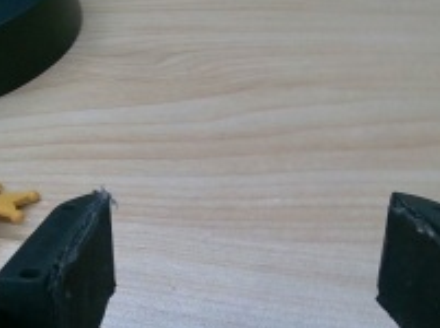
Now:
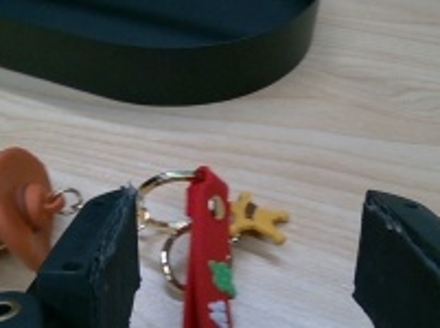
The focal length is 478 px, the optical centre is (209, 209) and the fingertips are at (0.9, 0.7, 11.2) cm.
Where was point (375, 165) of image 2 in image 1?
[132, 128]
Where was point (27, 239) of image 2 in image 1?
out of view
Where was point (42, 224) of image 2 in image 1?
out of view
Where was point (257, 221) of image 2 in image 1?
out of view
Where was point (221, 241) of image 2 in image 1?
out of view
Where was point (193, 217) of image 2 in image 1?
out of view
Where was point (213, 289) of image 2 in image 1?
out of view
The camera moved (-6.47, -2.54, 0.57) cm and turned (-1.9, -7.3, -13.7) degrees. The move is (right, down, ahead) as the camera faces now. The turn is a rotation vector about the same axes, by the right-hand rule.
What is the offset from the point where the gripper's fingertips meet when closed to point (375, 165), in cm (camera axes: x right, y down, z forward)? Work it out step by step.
Same point in image 1: (132, 128)
Lens distortion: small
With the camera's turn undone = (132, 128) rotated by (1.9, 7.3, 13.7) degrees = (216, 104)
Parallax in x = 216 - 375 = -159 px
Pixels from centre = 216 - 209 = 7 px
Depth = (focal length * move right - pixels from centre * move ahead) / parallax = (478 * (-6.47) - 7 * 0.57) / (-159) = (-3092.66 - 3.99) / (-159) = -3096.65 / (-159) = 19.5 cm
Right of the camera = (x - centre x) * depth / focal length = (375 - 209) * 19.5 / 478 = 6.8 cm
Down from the camera = (y - centre y) * depth / focal length = (165 - 209) * 19.5 / 478 = -1.8 cm
From the fingertips = (right, down, depth) - fingertips = (6.8, -1.8, 19.5) - (0.9, 0.7, 11.2) = (5.9, -2.5, 8.3) cm
Is that point where the fingertips would close? no
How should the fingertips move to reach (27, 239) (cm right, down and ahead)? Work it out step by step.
Same point in image 1: out of view, so can't triangulate
Depth ~ 14.1 cm
Right of the camera = (x - centre x) * depth / focal length = (27 - 209) * 14.1 / 478 = -5.4 cm
Down from the camera = (y - centre y) * depth / focal length = (239 - 209) * 14.1 / 478 = 0.9 cm
From the fingertips = (right, down, depth) - fingertips = (-5.4, 0.9, 14.1) - (0.9, 0.7, 11.2) = (-6.3, 0.2, 2.9) cm
Is that point where the fingertips would close? no
